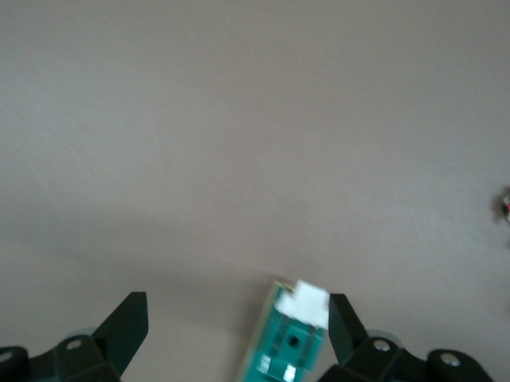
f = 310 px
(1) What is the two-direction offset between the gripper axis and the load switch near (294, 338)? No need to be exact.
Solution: Right 0.04 m / down 0.05 m
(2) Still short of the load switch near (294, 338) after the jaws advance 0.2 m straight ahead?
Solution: No
